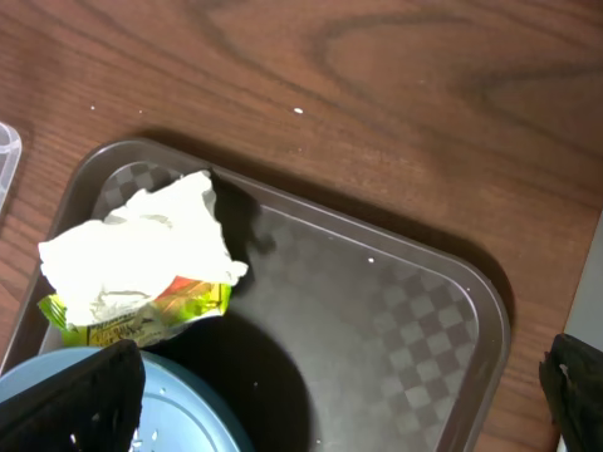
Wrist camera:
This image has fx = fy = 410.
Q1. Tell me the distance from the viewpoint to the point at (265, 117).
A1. Approx. 10.9 inches

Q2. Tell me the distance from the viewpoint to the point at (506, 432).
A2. Approx. 9.2 inches

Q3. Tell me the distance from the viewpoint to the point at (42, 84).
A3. Approx. 12.4 inches

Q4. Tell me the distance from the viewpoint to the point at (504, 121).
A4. Approx. 9.6 inches

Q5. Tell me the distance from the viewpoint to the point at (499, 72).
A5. Approx. 9.6 inches

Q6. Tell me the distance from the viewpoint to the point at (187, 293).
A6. Approx. 10.2 inches

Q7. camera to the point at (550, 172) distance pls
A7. Approx. 9.3 inches

